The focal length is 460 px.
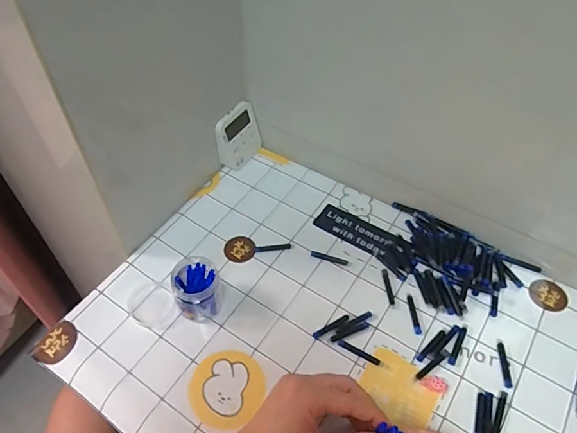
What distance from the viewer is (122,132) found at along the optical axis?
1.606 ft

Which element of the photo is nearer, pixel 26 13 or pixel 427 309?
pixel 26 13

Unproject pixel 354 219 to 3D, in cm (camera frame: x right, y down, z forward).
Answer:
(8.9, 0.4, 62.4)

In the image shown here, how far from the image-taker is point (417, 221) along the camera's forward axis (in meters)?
0.61

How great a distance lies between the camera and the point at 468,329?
519mm

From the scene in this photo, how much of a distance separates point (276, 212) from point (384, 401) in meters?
0.28

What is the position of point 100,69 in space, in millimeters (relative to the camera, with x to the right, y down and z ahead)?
(-180, -141, 425)

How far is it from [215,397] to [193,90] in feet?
1.18

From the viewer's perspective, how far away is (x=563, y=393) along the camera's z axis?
1.580ft

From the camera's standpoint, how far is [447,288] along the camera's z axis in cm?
55.0

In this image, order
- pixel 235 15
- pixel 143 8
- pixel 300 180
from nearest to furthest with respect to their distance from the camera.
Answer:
pixel 143 8 → pixel 235 15 → pixel 300 180

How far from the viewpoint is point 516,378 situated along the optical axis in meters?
0.49

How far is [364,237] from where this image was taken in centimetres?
60.4

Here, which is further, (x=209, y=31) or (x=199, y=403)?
(x=209, y=31)

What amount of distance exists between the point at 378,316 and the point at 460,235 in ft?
0.52

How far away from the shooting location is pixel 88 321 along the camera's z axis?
0.51 metres

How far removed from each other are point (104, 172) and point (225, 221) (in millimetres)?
181

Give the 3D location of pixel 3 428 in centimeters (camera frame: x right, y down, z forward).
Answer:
(-75.0, 55.8, 115.3)

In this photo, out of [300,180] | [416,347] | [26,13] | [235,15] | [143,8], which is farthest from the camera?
[300,180]

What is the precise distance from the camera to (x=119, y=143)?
0.49 meters

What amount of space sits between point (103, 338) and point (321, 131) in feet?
1.33

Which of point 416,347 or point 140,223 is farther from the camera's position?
point 140,223

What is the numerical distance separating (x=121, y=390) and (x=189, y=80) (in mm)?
361
